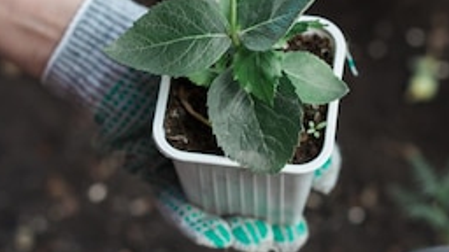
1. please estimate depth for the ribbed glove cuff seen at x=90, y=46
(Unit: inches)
Around 42.4 inches.
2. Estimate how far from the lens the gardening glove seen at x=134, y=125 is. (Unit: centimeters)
Looks like 108.6 centimeters.
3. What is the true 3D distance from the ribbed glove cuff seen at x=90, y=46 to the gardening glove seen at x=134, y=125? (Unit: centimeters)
It's about 5.2 centimeters.
